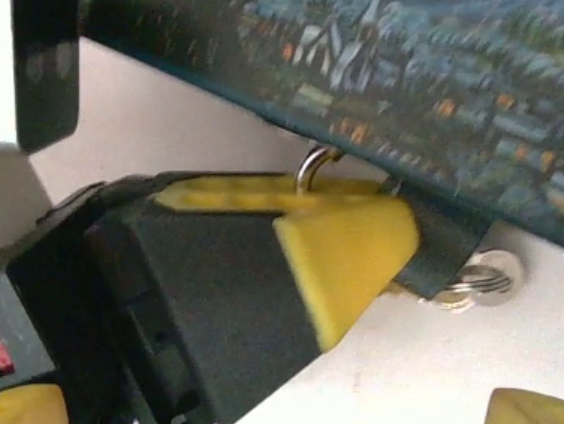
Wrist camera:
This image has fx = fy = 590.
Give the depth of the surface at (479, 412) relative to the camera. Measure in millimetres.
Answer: 177mm
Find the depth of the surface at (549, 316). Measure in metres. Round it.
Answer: 0.17m
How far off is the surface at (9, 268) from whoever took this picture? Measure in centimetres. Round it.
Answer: 11cm
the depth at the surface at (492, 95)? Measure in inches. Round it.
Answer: 4in
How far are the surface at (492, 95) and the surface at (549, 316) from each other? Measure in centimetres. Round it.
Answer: 8cm
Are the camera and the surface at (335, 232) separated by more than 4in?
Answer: Yes
